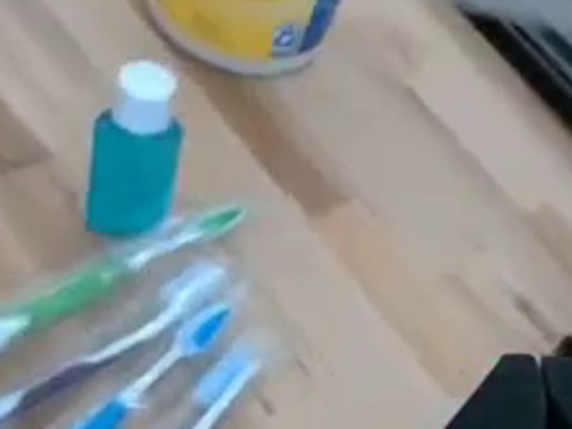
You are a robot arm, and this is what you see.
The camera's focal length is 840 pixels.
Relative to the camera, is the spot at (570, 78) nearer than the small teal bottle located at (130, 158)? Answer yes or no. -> no
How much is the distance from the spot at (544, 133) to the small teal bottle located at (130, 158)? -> approx. 29.9cm
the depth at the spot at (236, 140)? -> approx. 47.6cm
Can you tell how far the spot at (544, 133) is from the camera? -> approx. 55.4cm
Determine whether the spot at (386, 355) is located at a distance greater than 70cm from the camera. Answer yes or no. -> no
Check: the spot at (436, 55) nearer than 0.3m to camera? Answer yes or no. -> no
